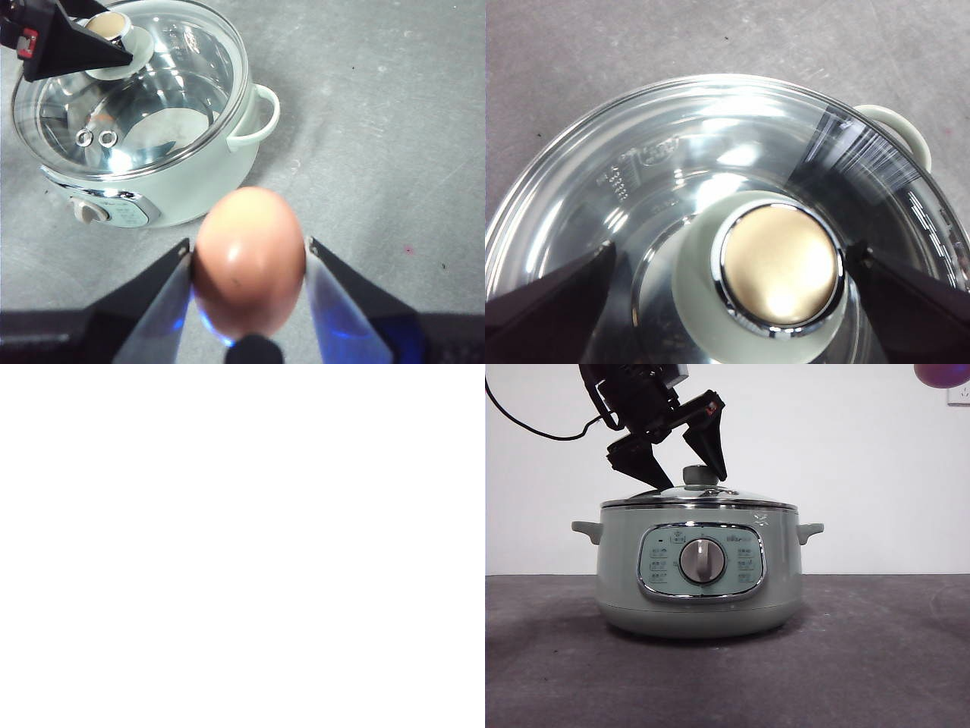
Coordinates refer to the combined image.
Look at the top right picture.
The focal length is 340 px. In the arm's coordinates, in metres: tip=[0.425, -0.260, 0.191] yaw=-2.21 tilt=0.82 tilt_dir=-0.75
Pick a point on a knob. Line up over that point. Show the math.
Knob: pixel (778, 266)
Going straight down, the gripper lands at: (732, 251)
Error right in the picture: about 0.013 m
Error up in the picture: about -0.009 m
Picture right, in the arm's axes = (cos(yaw), sin(yaw)) = (cos(-2.21), sin(-2.21)) = (-0.597, -0.803)
Picture up, in the arm's axes = (-sin(yaw), cos(yaw)) = (0.803, -0.597)
Move = error right * picture right + error up * picture up = 0.013 * (-0.597, -0.803) + (-0.009) * (0.803, -0.597) = (-0.015, -0.005) m
New position = tip + move = (0.425, -0.260) + (-0.015, -0.005) = (0.410, -0.265) m
Length of the move = sqrt((-0.015)^2 + (-0.005)^2) = 0.016 m
Lined up already (within 0.02 m)? 0.016 < 0.02, so yes
